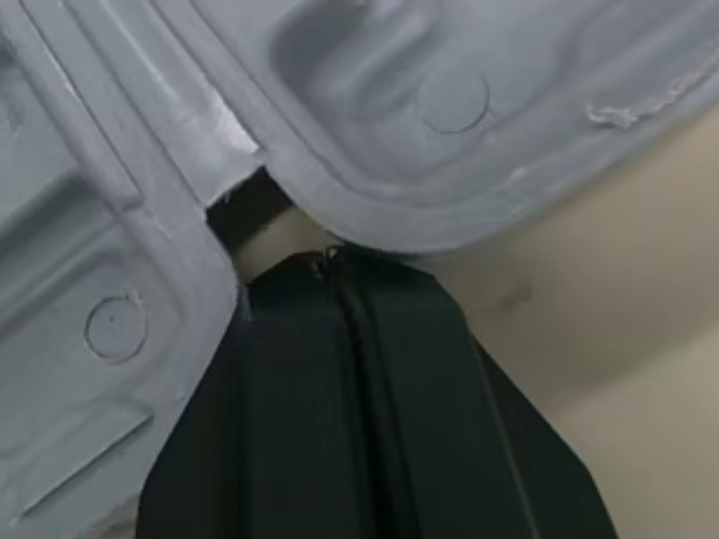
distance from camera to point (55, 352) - 10.3 cm
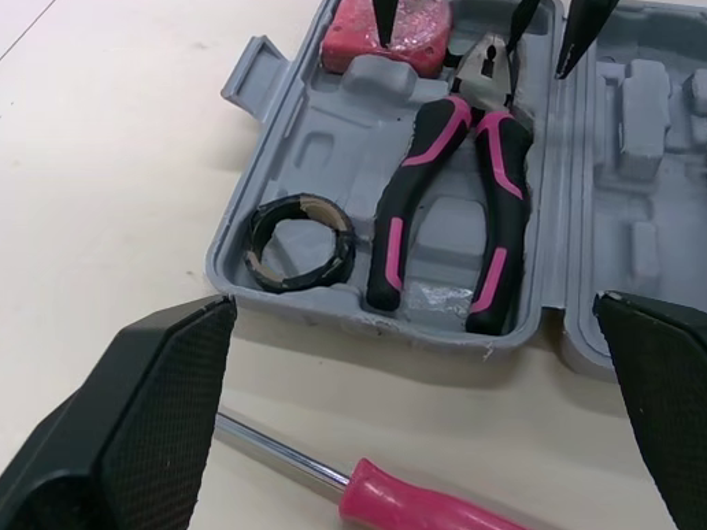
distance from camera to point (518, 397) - 18.9 cm
